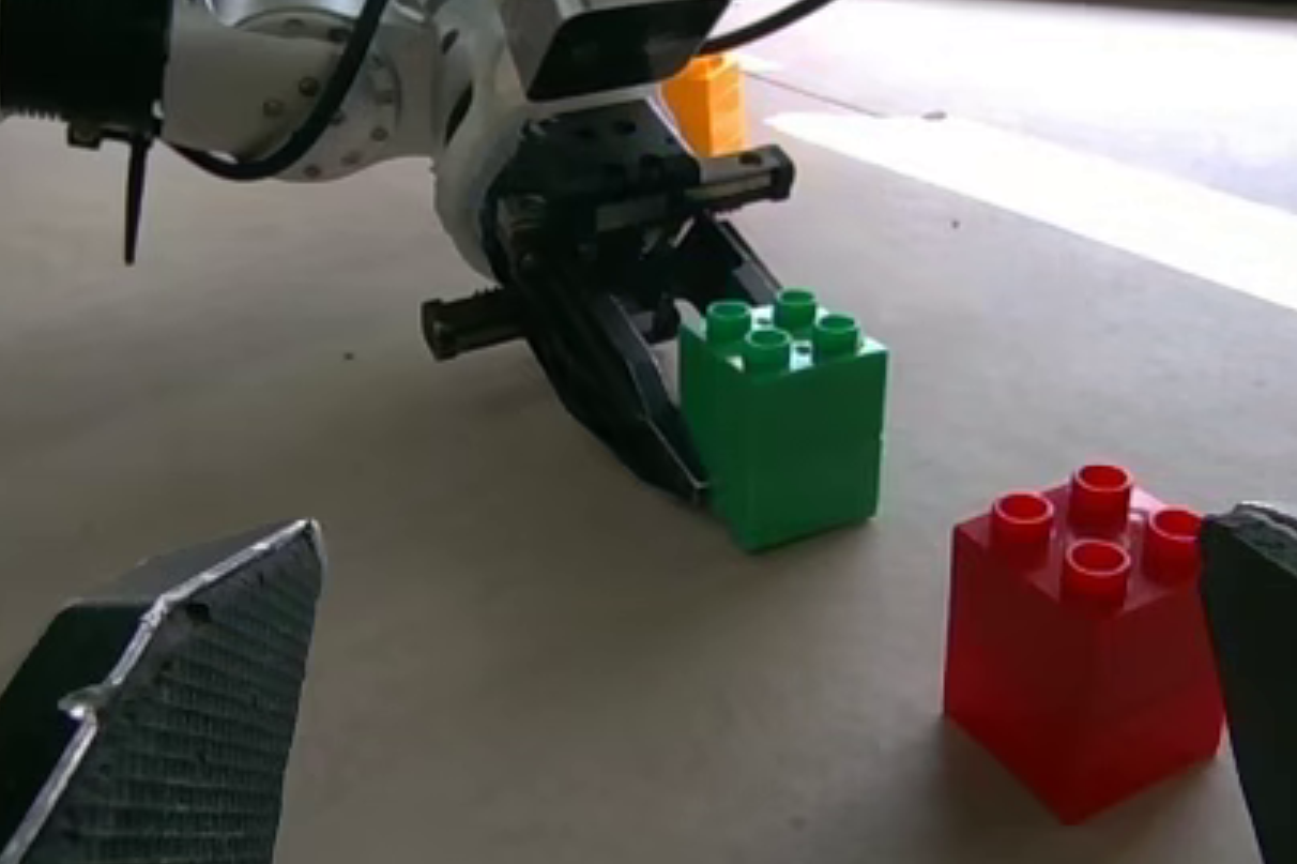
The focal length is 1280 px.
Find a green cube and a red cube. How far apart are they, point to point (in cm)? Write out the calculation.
Green cube: at (784, 383), depth ≈ 24.1 cm
Red cube: at (1077, 637), depth ≈ 17.6 cm
Gap across the image ≈ 5.0 cm
Depth gap = 24.1 − 17.6 = 6.5 cm
Distance = √(gap across the image² + depth gap²) = √(5.0² + 6.5²) = 8.2 cm
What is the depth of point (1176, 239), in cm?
37.8
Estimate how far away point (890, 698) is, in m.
0.21
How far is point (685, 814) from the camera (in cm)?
19.5
